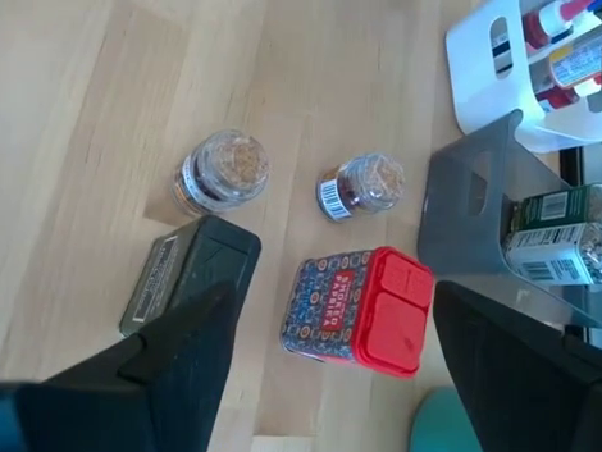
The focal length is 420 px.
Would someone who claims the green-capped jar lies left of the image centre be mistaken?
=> Yes.
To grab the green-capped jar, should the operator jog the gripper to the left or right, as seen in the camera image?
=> Right.
